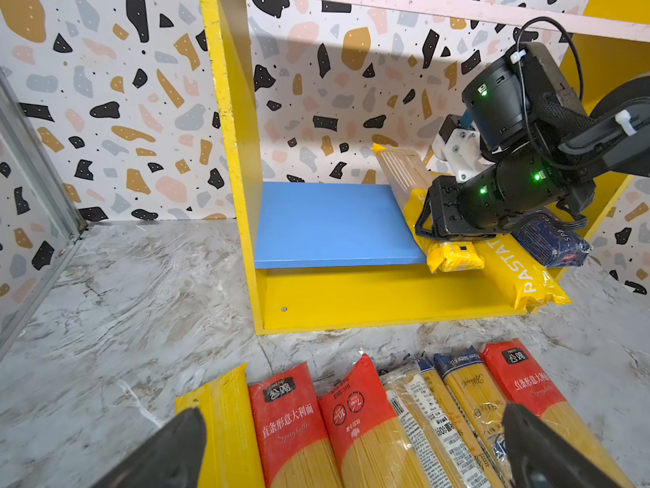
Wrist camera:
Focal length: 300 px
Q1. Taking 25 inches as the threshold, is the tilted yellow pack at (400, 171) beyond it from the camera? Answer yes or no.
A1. no

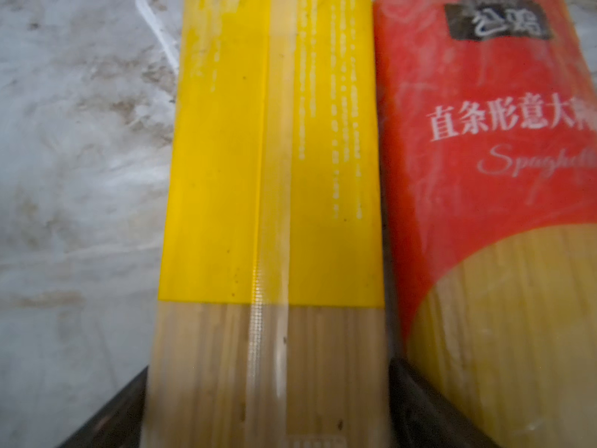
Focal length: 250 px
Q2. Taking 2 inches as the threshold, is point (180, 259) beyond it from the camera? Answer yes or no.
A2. yes

